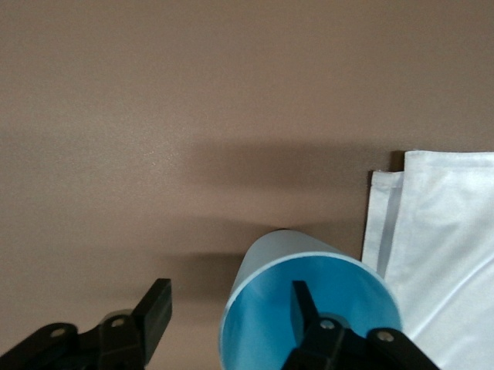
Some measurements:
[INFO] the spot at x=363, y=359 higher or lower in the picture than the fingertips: lower
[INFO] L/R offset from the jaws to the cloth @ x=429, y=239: right by 13cm
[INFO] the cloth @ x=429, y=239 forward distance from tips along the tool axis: 4cm
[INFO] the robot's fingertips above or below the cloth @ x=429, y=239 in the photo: below
